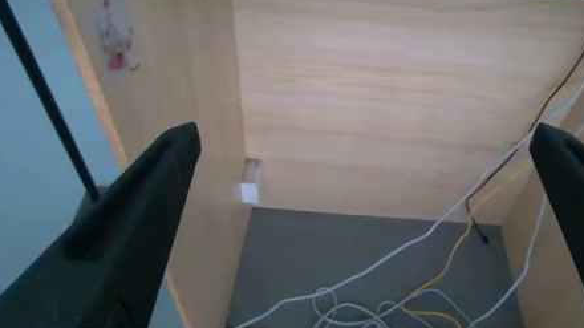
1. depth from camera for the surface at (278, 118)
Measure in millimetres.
1045 mm
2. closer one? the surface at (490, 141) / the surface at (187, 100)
the surface at (187, 100)
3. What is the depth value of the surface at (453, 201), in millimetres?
1196 mm
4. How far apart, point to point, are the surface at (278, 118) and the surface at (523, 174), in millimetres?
634 mm
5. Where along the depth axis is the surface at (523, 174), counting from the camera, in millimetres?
1084 mm
